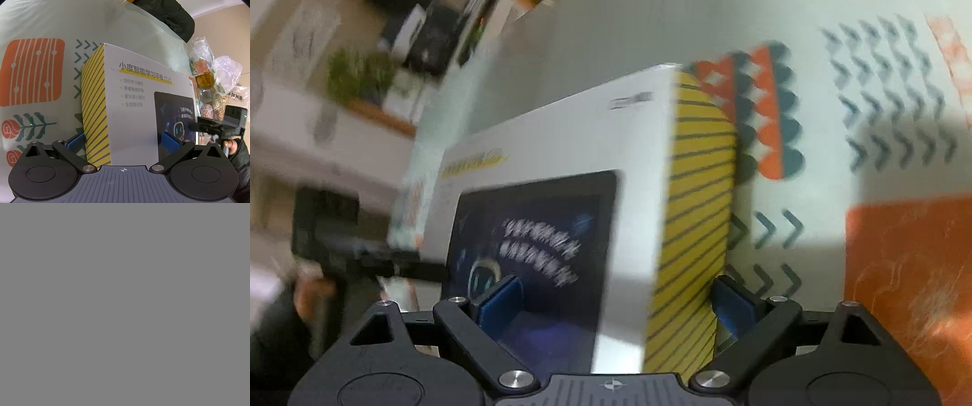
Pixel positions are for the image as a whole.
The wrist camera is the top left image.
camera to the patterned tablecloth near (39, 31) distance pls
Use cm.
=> 11.9 centimeters
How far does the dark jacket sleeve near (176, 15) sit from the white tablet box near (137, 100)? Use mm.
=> 626 millimeters
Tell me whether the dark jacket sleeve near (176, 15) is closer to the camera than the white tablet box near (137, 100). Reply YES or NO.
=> NO
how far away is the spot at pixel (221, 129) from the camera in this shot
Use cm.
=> 17.7 centimeters
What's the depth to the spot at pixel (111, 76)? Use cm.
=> 11.3 centimeters
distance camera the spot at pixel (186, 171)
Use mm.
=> 51 millimeters
